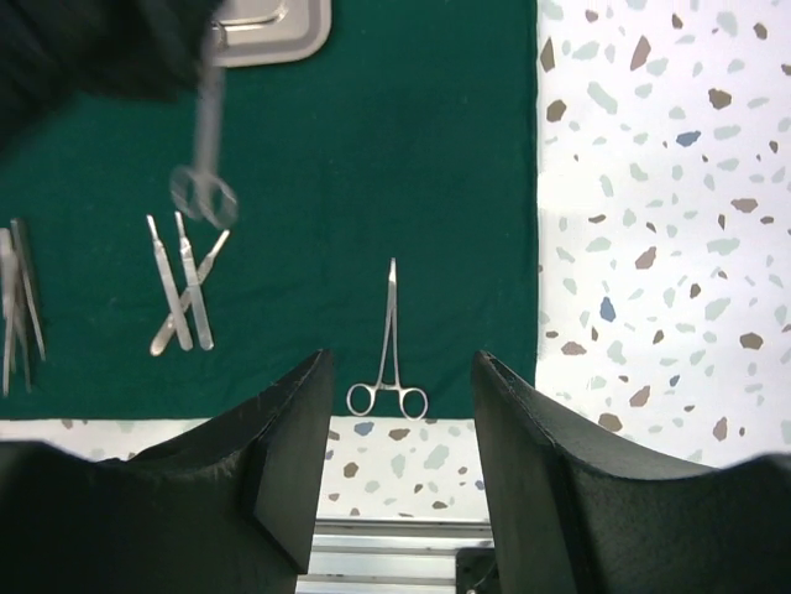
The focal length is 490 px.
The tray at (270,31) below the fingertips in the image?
Nope.
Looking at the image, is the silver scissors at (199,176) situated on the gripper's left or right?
Left.
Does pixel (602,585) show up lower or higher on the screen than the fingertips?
Lower.
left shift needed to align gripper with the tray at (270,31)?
Yep.
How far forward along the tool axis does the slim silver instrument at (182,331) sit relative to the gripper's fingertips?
180 mm.
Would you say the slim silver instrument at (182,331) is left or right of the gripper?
Left.
